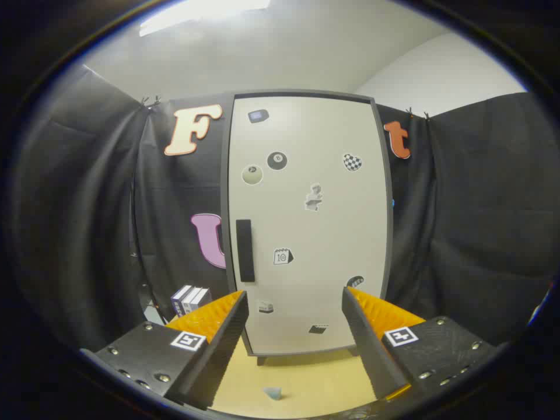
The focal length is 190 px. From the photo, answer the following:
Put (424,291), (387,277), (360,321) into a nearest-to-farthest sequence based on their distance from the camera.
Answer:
(360,321)
(387,277)
(424,291)

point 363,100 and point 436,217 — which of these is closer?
point 363,100

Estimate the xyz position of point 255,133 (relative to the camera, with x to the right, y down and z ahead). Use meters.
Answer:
(-0.056, -0.187, 0.380)

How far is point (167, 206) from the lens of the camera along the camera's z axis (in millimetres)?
825

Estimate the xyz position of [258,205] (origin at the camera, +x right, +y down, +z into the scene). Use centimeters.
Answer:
(-4.2, -1.1, 37.4)

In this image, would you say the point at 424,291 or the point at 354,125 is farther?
the point at 424,291

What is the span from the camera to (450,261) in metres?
0.618

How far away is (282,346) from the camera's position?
0.369 metres

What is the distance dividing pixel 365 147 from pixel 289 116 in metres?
0.188

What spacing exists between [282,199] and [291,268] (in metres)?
0.159

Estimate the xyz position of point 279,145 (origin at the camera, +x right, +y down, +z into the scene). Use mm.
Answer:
(-3, -154, 378)

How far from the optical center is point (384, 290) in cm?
37.0

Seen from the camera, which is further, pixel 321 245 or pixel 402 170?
pixel 402 170

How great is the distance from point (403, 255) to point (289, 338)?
0.842 metres

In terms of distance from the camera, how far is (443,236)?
2.292 ft

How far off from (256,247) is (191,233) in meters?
0.590

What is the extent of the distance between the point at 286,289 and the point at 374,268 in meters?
0.202

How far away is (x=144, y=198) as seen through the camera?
82.1 cm

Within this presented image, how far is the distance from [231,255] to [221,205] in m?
0.117

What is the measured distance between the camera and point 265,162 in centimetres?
37.7

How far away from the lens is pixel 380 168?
1.231 feet

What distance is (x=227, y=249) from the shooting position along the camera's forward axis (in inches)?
14.51

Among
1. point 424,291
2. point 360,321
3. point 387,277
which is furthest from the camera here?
point 424,291
